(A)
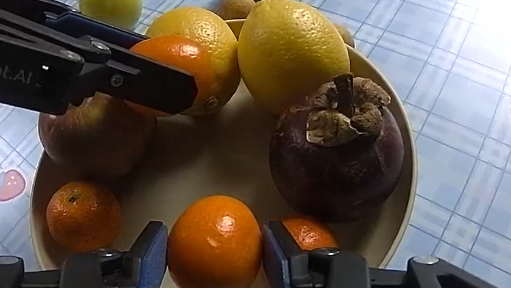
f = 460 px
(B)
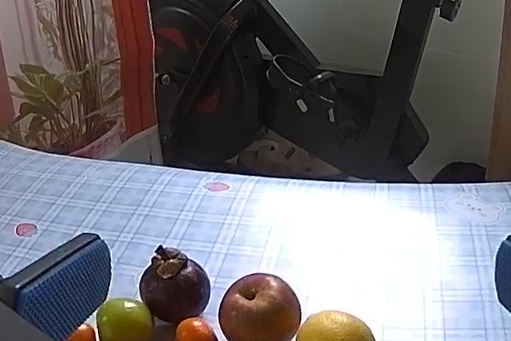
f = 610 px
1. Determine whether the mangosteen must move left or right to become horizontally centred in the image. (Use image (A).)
left
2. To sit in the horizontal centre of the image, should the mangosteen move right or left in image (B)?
right
